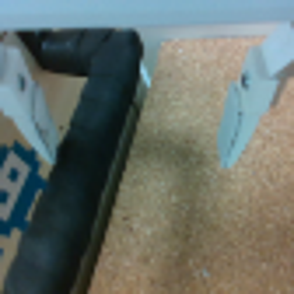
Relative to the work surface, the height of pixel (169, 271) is 0 millimeters.
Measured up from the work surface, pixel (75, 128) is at 156 millimeters.
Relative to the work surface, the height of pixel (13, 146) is 127 millimeters.
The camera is 302 millimeters above the work surface.
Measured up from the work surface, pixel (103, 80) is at 157 millimeters.
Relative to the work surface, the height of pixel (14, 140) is 128 millimeters.
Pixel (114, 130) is 146 millimeters above the work surface.
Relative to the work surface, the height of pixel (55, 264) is 153 millimeters.
